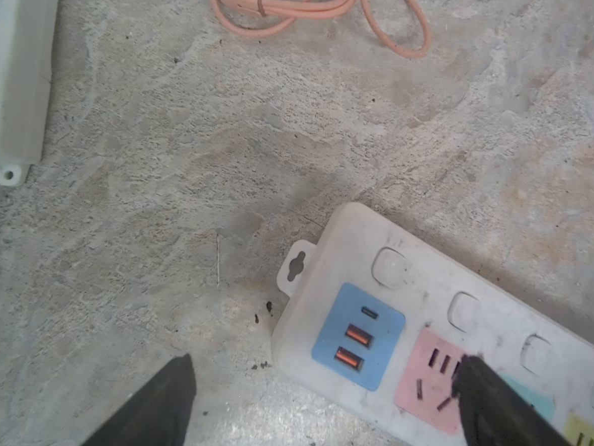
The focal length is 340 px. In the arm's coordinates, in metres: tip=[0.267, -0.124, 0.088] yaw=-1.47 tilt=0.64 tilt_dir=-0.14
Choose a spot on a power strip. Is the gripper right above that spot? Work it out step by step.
Power strip: at (388, 312)
Where the gripper would land: (301, 324)
Offset right in the image ≈ 0.040 m
Offset up in the image ≈ 0.003 m
Image right, in the arm's axes = (cos(yaw), sin(yaw)) = (cos(-1.47), sin(-1.47)) = (0.101, -0.995)
Image up, in the arm's axes = (-sin(yaw), cos(yaw)) = (0.995, 0.101)
Move = offset right × image right + offset up × image up = 0.040 × (0.101, -0.995) + 0.003 × (0.995, 0.101) = (0.007, -0.039) m
New position = tip + move = (0.267, -0.124) + (0.007, -0.039) = (0.274, -0.163) m
Distance to move = √(0.007² + (-0.039)²) = 0.040 m
Lined up (within 0.02 m)? 0.040 ≥ 0.02, so no
